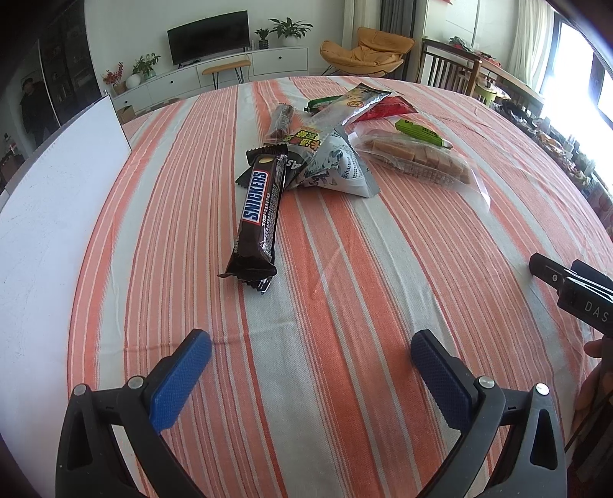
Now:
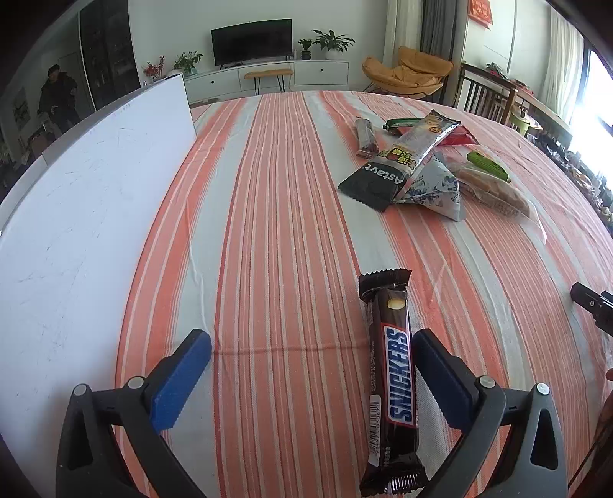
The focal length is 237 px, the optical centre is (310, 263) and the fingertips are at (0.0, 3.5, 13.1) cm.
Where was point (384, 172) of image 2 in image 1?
[283, 159]
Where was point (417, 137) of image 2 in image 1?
[331, 115]
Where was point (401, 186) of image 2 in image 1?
[299, 170]
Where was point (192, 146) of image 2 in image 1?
[126, 160]
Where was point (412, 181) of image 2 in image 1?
[309, 162]
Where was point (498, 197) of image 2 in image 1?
[426, 165]
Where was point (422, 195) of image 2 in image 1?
[313, 176]
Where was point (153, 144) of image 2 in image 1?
[82, 172]
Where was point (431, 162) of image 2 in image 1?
[327, 139]
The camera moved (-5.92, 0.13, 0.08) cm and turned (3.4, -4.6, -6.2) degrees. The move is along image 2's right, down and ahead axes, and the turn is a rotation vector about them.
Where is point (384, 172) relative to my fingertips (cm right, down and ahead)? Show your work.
In image 1: (283, 159)
Lens distortion: too large to triangulate
Depth by eye ≈ 17.5 cm
Right of the camera ≈ 6.1 cm
Down from the camera ≈ -7.4 cm
From the fingertips = (right, down, depth) - fingertips = (6.1, -7.4, 17.5) - (0.0, 3.5, 13.1) = (6.1, -10.9, 4.4) cm
Between the fingers? no
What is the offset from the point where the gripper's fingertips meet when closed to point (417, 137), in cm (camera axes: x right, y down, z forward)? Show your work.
In image 1: (331, 115)
Lens distortion: too large to triangulate
Depth by eye ≈ 19.9 cm
Right of the camera ≈ 11.0 cm
Down from the camera ≈ -12.9 cm
From the fingertips = (right, down, depth) - fingertips = (11.0, -12.9, 19.9) - (0.0, 3.5, 13.1) = (11.0, -16.4, 6.8) cm
Between the fingers? no
